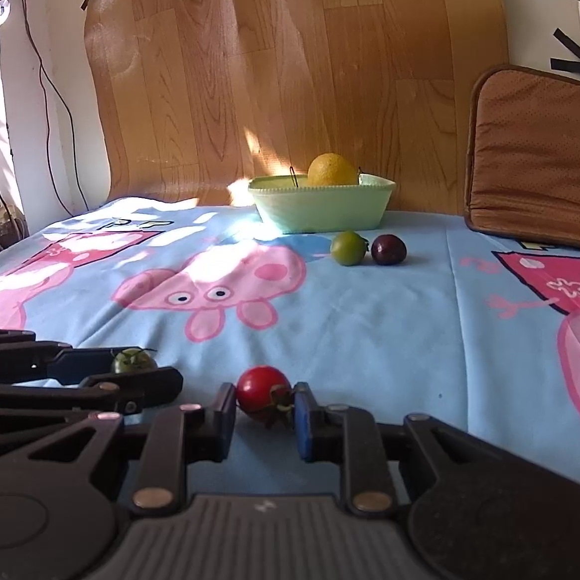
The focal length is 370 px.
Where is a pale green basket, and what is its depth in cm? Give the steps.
Position in the image: (305, 210)
Edge pixels: (255, 205), (388, 200)
Size in the image = sqrt((388 - 255)^2 + (205 - 200)^2) = 133 px
True size: about 15.1 cm
Depth = focal length * true size / size in the image = 370 * 15.1 / 133 = 42.0 cm
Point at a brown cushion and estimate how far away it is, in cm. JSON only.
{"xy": [535, 133], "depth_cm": 37.8}
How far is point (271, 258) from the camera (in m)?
0.34
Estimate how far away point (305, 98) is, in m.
0.51
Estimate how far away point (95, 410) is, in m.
0.12
